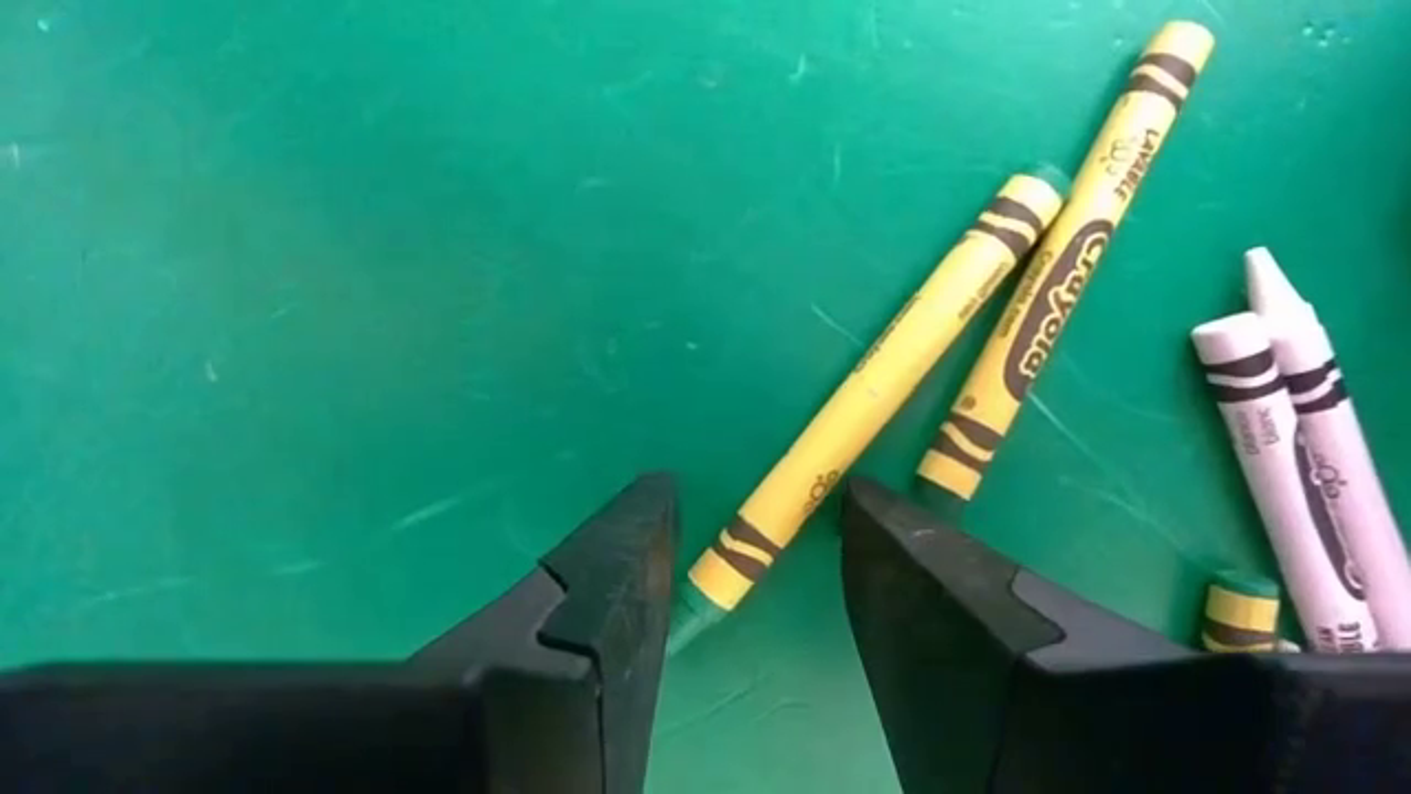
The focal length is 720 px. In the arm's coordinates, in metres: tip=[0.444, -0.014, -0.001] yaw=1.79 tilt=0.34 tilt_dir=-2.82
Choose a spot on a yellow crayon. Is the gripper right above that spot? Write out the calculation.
Yellow crayon: at (885, 387)
Spot straight below the gripper: (772, 514)
Error right in the picture ≈ 0.016 m
Error up in the picture ≈ 0.020 m
Picture right, in the arm's axes = (cos(yaw), sin(yaw)) = (cos(1.79), sin(1.79)) = (-0.217, 0.976)
Picture up, in the arm's axes = (-sin(yaw), cos(yaw)) = (-0.976, -0.217)
Move = error right × picture right + error up × picture up = 0.016 × (-0.217, 0.976) + 0.020 × (-0.976, -0.217) = (-0.023, 0.011) m
Target = tip + move = (0.444, -0.014) + (-0.023, 0.011) = (0.421, -0.003) m
Length of the move = √((-0.023)² + 0.011²) = 0.025 m
Lined up (within 0.02 m)? 0.025 ≥ 0.02, so no
